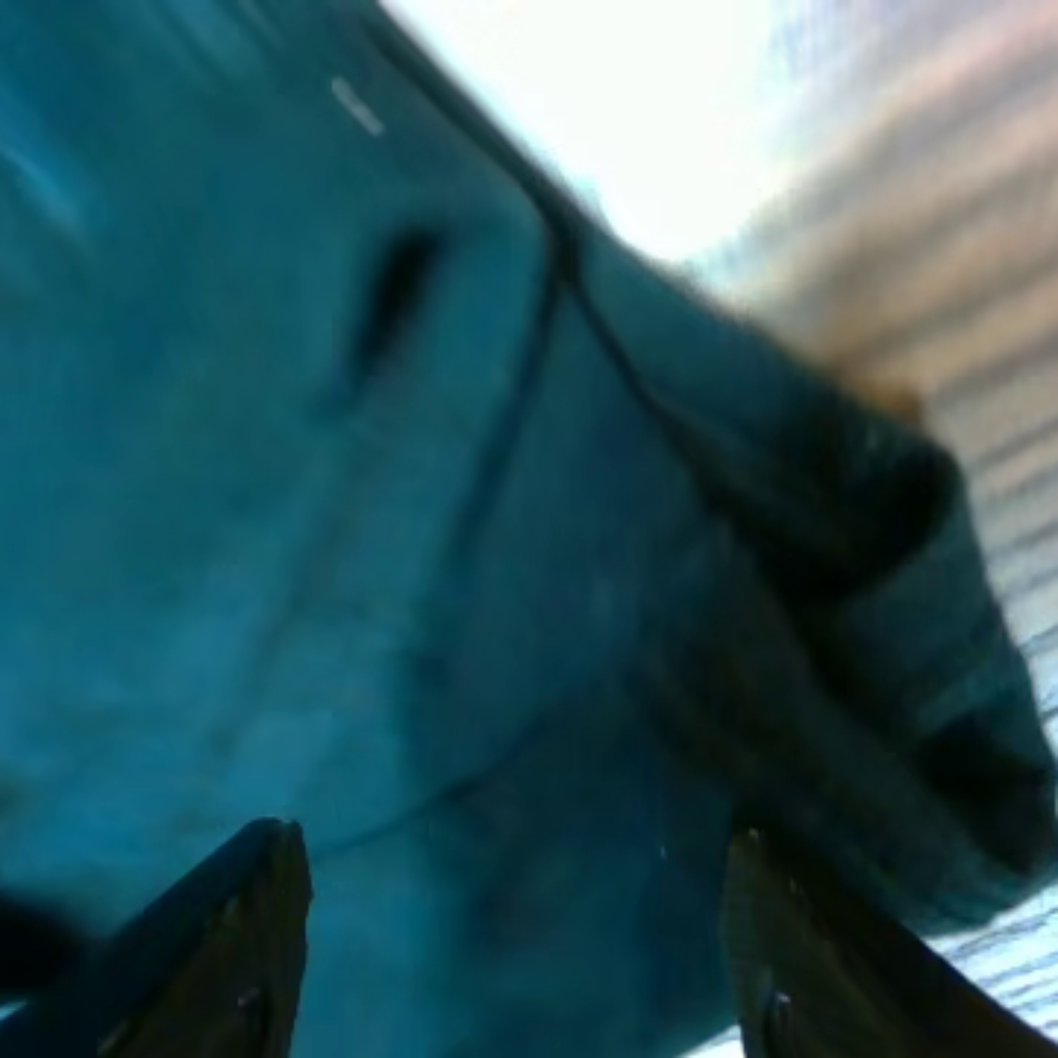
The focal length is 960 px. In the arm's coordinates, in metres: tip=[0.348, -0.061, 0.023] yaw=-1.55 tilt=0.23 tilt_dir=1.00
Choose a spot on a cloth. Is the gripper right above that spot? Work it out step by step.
Cloth: pixel (189, 486)
Going straight down, the gripper lands at: (567, 695)
Error right in the image ≈ -0.054 m
Error up in the image ≈ 0.027 m
Image right, in the arm's axes = (cos(yaw), sin(yaw)) = (cos(-1.55), sin(-1.55)) = (0.021, -1.000)
Image up, in the arm's axes = (-sin(yaw), cos(yaw)) = (1.000, 0.021)
Move = error right × image right + error up × image up = -0.054 × (0.021, -1.000) + 0.027 × (1.000, 0.021) = (0.026, 0.055) m
Goal = tip + move = (0.348, -0.061) + (0.026, 0.055) = (0.374, -0.006) m
Distance to move = √(0.026² + 0.055²) = 0.061 m
Lined up (within 0.02 m)? 0.061 ≥ 0.02, so no
